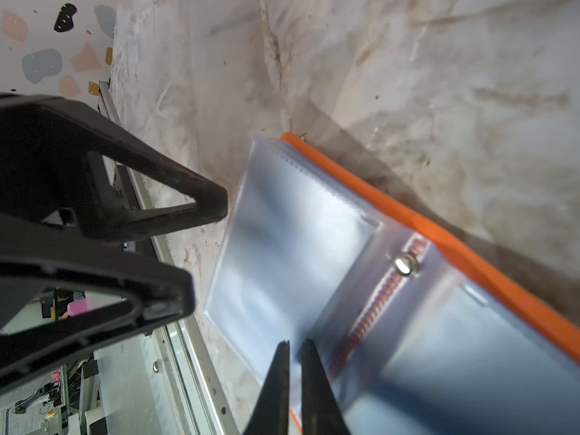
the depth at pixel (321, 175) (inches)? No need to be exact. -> approximately 3 in
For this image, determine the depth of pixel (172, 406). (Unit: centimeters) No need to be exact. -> approximately 22 cm
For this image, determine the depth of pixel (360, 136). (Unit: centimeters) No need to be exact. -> approximately 9 cm
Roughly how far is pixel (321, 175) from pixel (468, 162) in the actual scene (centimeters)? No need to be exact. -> approximately 4 cm
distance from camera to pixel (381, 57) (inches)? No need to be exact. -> approximately 3 in
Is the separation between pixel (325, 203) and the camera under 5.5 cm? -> no
